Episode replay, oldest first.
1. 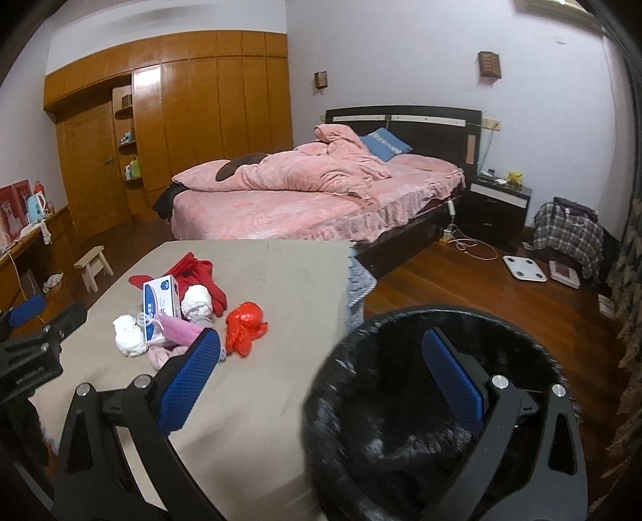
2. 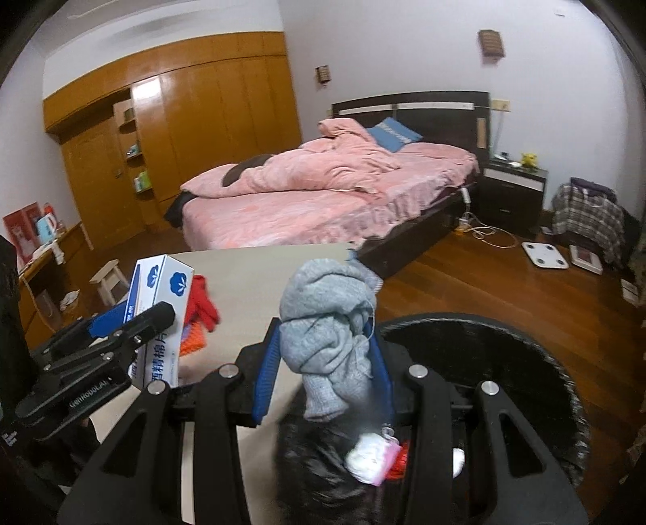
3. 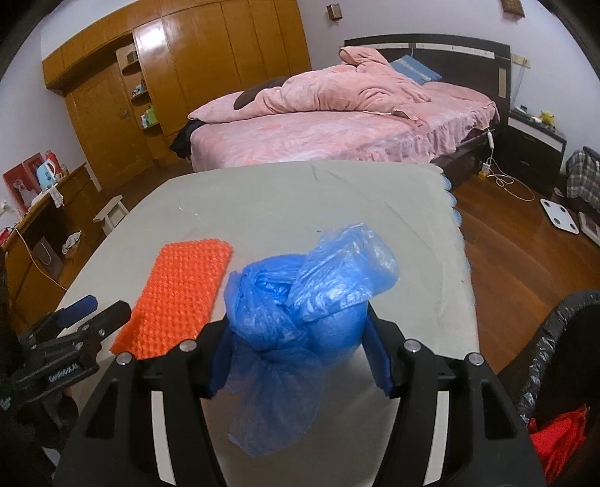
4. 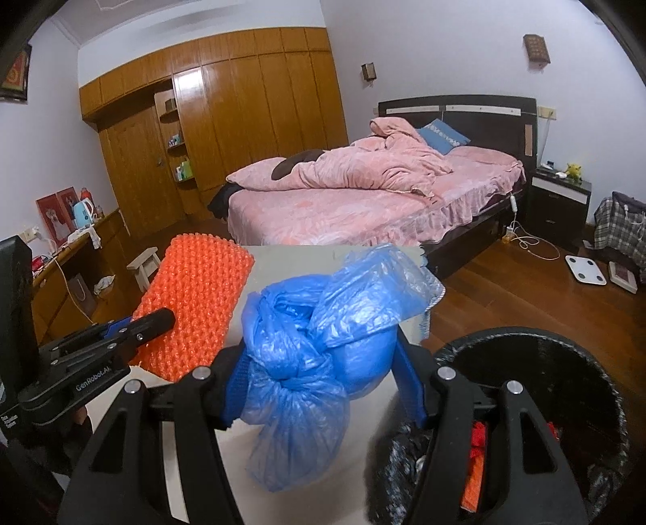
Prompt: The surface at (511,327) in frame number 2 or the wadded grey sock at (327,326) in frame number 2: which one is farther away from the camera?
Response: the surface at (511,327) in frame number 2

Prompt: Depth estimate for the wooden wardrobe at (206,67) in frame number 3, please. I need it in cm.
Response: 204 cm

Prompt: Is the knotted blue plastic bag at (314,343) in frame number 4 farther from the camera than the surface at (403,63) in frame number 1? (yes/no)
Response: no

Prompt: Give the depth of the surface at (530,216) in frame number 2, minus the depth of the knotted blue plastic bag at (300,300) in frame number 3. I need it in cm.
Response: 113 cm

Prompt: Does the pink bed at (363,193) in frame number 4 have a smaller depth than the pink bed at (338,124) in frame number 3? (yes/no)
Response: no

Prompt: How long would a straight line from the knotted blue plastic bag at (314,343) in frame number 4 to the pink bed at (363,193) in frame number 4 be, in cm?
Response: 107 cm

